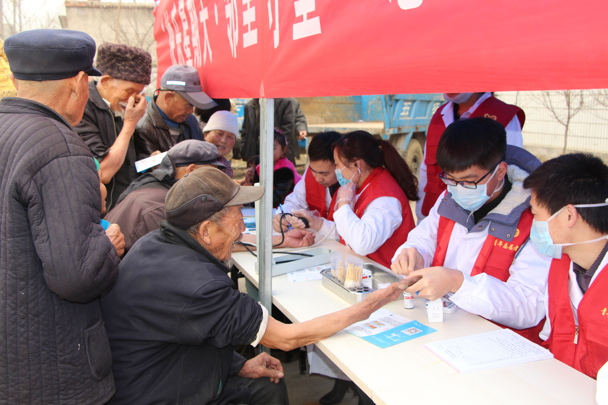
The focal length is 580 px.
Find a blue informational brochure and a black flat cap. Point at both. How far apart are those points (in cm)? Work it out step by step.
Blue informational brochure: at (388, 328), depth ≈ 161.0 cm
Black flat cap: at (50, 54), depth ≈ 136.0 cm
Gap across the image ≈ 108.8 cm
Depth gap = 161.0 − 136.0 = 25.0 cm
Distance = √(gap across the image² + depth gap²) = √(108.8² + 25.0²) = 111.6 cm
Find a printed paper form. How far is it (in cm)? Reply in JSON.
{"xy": [487, 351], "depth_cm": 147.3}
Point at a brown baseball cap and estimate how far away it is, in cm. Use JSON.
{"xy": [205, 196], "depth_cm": 150.4}
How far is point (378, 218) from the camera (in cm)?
224.5
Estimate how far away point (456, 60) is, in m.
1.23
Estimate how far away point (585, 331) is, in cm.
147.1
